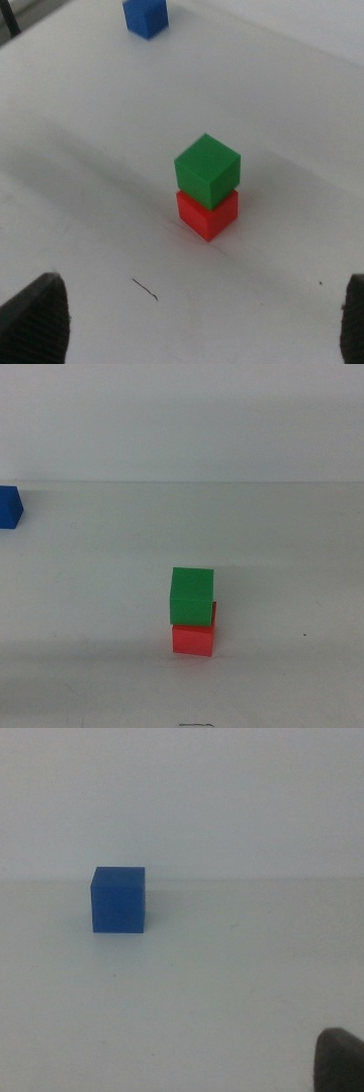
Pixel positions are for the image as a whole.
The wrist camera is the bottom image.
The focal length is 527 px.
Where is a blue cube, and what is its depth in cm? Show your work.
Pixel: (117, 900)
Edges: (117, 867), (117, 932)
Apparent size = 932 − 867 = 65 px
Physical size ≈ 6.7 cm
Depth = focal length × physical size / apparent size = 527 × 6.7 / 65 = 54.3 cm
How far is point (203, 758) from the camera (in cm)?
58.4
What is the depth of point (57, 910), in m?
0.591
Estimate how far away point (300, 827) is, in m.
0.623
